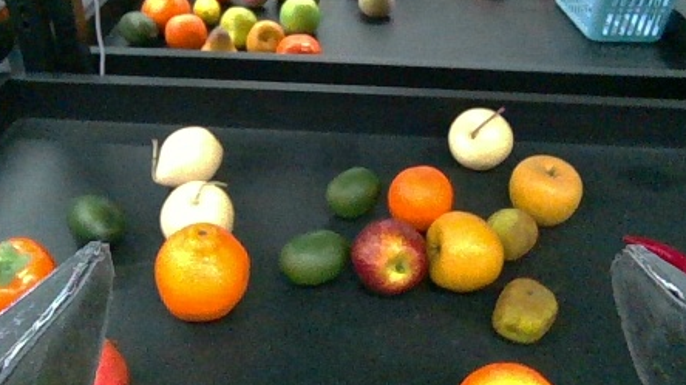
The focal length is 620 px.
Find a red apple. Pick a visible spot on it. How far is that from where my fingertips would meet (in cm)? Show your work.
Where the fingertips would meet: pixel (356, 267), depth ≈ 10.0 cm
Red apple: pixel (390, 255), depth ≈ 66.5 cm
Ahead = object depth − fingertip depth = 66.5 − 10.0 = 56.5 cm
Right of the fingertips ≈ 8.1 cm
Down from the fingertips ≈ 11.4 cm
Distance = √(ahead² + right² + down²) = √(56.5² + 8.1² + 11.4²) = 58.2 cm
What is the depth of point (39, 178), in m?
0.868
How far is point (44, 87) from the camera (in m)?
0.984
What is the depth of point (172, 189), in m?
0.849
